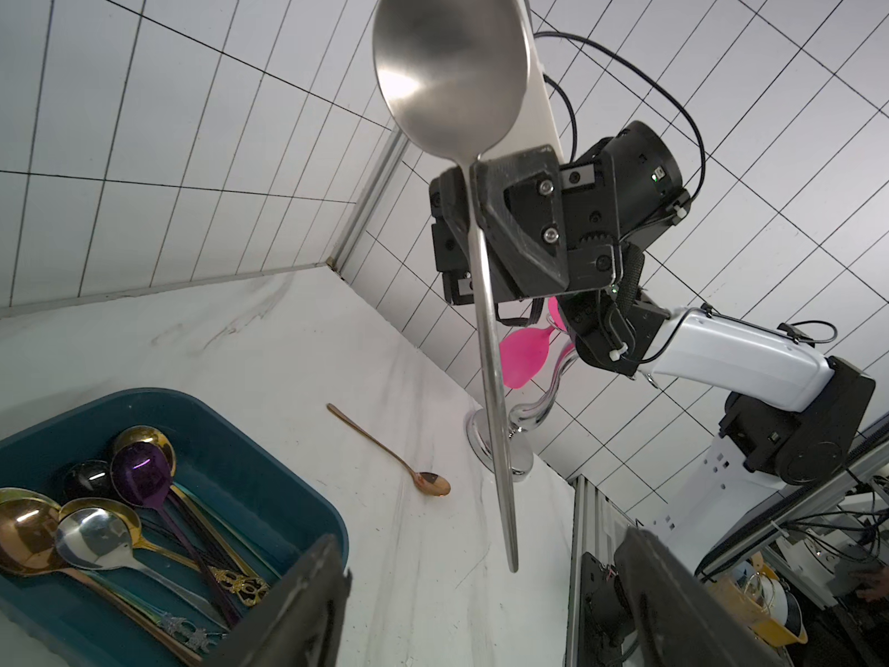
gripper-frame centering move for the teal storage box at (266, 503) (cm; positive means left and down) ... 20.8, 22.0
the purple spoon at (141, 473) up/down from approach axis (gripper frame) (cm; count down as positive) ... 15.3
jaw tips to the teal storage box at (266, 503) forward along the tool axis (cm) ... 19.8
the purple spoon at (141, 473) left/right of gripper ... left
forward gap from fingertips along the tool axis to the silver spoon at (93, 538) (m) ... 0.118
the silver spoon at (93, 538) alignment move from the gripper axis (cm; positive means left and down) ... 27.9, 15.8
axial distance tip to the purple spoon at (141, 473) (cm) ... 17.1
